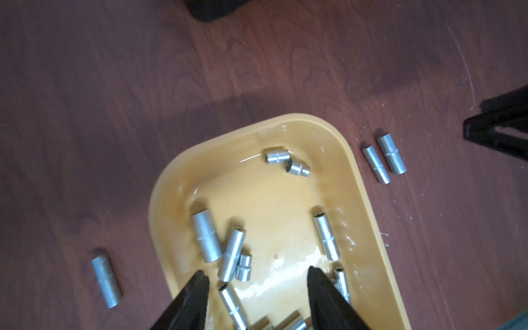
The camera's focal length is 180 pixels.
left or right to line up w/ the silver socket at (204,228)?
Hmm, left.
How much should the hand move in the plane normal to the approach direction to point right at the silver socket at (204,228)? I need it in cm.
It's 5.5 cm to the left and 4.3 cm down.
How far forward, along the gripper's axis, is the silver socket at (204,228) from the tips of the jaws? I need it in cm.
Roughly 7.3 cm ahead of the tips.
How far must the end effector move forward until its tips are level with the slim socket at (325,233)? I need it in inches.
Approx. 3.6 in.
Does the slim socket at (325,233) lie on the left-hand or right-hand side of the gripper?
Right!
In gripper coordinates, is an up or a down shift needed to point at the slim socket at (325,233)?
For pointing at the slim socket at (325,233), the required vertical shift in gripper coordinates is down.
